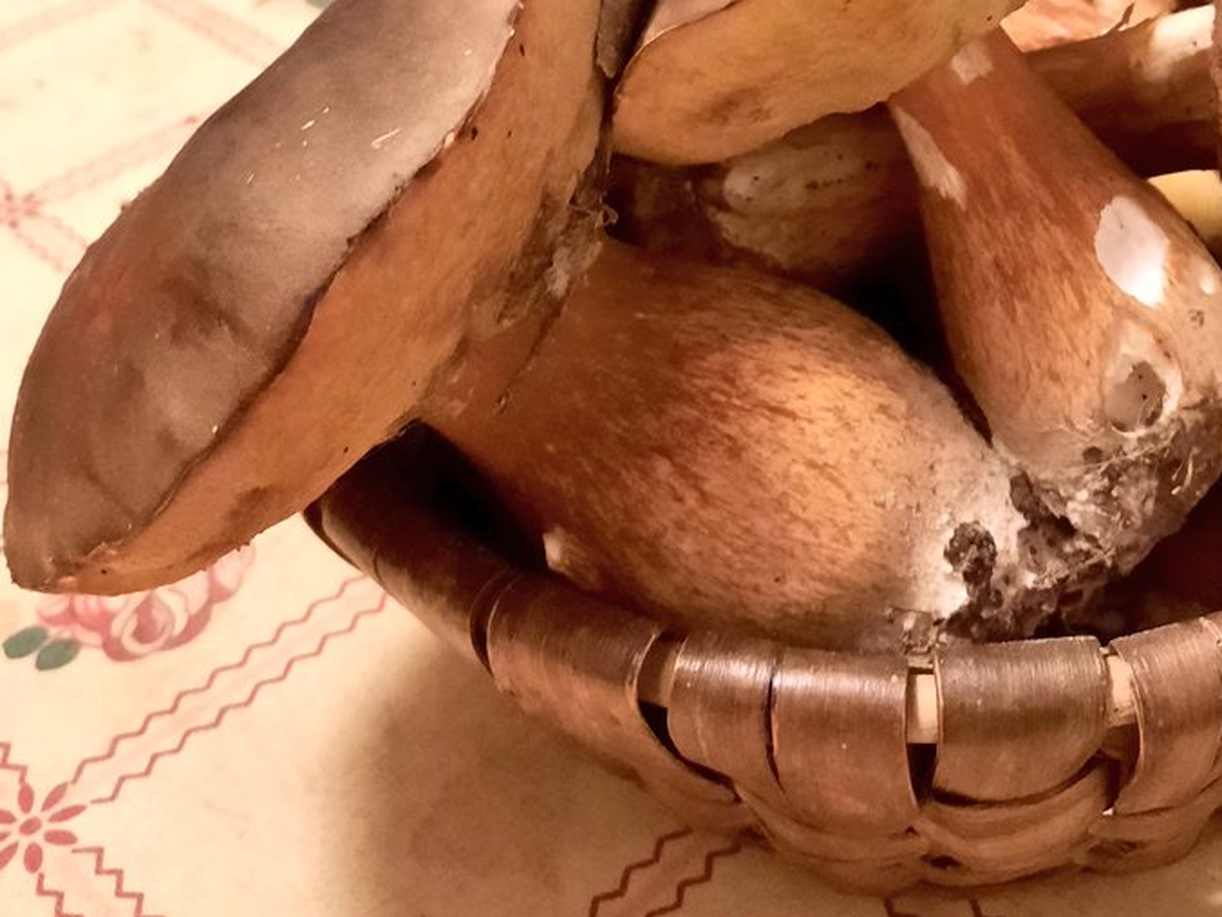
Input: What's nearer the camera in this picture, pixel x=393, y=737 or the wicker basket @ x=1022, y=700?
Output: The wicker basket @ x=1022, y=700
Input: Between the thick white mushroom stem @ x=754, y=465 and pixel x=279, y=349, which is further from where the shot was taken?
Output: The thick white mushroom stem @ x=754, y=465
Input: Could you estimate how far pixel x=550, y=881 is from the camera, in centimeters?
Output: About 45.3 cm
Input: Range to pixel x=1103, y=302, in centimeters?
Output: About 42.2 cm
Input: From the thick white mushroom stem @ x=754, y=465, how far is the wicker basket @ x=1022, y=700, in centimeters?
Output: About 7.1 cm
